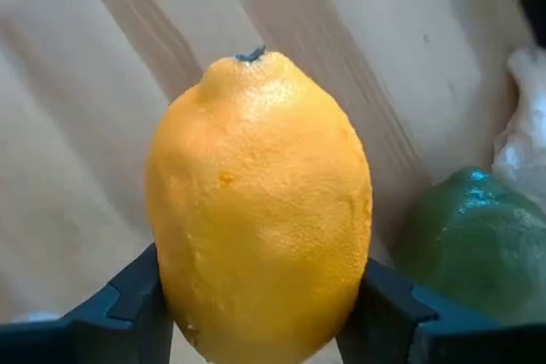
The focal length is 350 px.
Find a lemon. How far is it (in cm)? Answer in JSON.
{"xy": [259, 211], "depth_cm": 6.6}
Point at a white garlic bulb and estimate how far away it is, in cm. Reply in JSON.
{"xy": [535, 108], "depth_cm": 14.2}
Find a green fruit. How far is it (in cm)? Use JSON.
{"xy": [480, 244], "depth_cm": 12.8}
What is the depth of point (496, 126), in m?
0.157
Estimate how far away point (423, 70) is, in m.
0.150
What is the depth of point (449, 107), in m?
0.154
